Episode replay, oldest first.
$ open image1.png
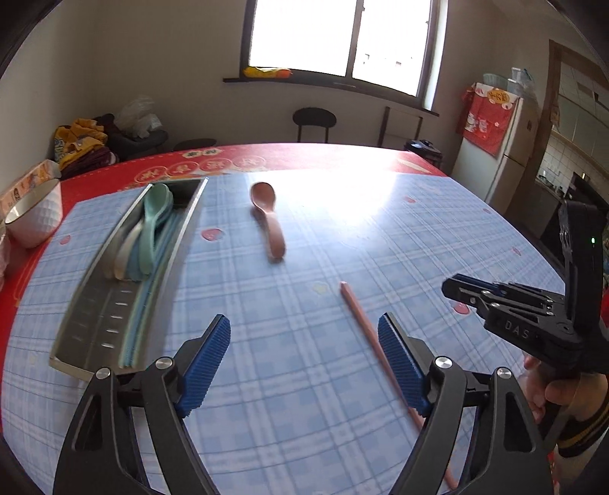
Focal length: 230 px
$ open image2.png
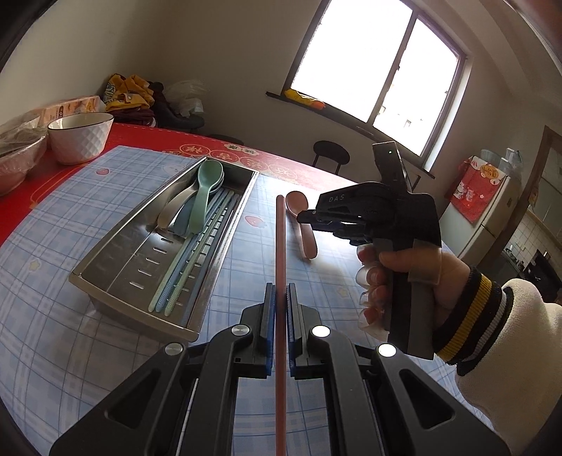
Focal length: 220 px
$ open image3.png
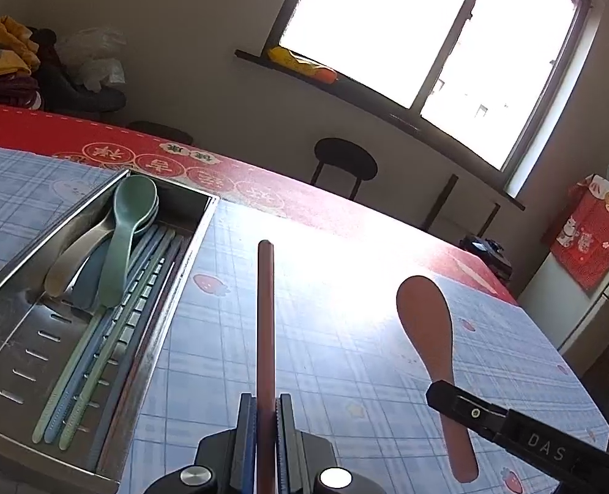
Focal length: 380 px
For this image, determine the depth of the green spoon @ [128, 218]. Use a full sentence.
From where the picture was taken, the green spoon @ [128, 218] is about 0.269 m away.
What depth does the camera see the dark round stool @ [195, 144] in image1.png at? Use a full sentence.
The dark round stool @ [195, 144] in image1.png lies at roughly 0.997 m from the camera.
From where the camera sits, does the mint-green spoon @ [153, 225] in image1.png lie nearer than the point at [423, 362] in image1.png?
no
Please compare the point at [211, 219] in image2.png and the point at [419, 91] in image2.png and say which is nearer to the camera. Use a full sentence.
Of the point at [211, 219] in image2.png and the point at [419, 91] in image2.png, nearest the camera position is the point at [211, 219] in image2.png.
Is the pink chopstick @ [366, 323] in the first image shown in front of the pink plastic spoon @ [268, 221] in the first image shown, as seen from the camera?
yes
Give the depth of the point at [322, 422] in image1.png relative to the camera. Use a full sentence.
The camera depth at the point at [322, 422] in image1.png is 0.131 m.
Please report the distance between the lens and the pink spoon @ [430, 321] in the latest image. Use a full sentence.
The camera is separated from the pink spoon @ [430, 321] in the latest image by 0.247 m.
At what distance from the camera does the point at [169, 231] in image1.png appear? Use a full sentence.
The point at [169, 231] in image1.png lies at roughly 0.256 m from the camera.
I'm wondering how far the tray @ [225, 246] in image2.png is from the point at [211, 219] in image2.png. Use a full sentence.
The vector from the point at [211, 219] in image2.png to the tray @ [225, 246] in image2.png has a length of 0.097 m.
